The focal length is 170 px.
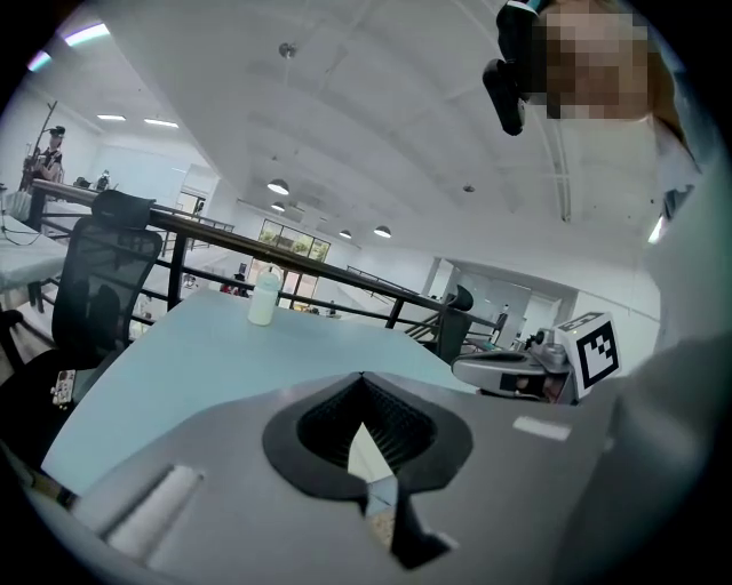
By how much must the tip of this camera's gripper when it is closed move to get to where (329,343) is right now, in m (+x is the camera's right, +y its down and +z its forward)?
(-0.126, 0.162, 0.521)

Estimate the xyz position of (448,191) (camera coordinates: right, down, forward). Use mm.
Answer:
(2140, -2332, 3600)

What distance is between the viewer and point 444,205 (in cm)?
418.2

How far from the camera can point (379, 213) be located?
19.835ft

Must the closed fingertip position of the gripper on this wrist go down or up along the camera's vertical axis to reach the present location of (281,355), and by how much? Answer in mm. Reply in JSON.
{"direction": "down", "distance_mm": 144}

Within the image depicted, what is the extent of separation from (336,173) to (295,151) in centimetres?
128.6

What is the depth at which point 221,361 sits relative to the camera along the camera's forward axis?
12.52 inches

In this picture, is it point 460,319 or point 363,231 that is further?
point 363,231

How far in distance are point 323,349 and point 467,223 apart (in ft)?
15.850

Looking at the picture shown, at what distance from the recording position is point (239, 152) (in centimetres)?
321.1

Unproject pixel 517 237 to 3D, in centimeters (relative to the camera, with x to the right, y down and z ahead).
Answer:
(338.0, -108.1, 287.7)

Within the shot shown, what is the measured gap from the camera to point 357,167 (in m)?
3.921

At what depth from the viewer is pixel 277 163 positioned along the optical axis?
437.5 centimetres

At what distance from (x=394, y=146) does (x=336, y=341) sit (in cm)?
389.9

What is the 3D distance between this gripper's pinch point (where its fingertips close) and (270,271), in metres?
0.557

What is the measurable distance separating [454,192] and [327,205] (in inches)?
179.92

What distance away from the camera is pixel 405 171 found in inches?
139.65

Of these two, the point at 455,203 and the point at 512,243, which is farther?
the point at 455,203

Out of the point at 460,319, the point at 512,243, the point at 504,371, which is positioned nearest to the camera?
the point at 504,371

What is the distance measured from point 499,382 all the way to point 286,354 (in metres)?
0.494

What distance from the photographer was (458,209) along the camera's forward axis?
4113 millimetres

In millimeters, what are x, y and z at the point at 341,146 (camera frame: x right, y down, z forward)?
(-447, -3240, 3305)

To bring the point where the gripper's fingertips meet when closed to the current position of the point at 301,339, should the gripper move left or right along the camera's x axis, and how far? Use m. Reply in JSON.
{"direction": "left", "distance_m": 0.218}

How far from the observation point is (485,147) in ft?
6.623

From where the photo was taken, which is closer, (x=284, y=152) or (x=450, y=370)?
(x=450, y=370)

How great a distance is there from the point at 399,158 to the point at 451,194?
5.147ft

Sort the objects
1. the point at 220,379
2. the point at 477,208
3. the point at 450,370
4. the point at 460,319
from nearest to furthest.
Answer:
the point at 220,379
the point at 450,370
the point at 460,319
the point at 477,208
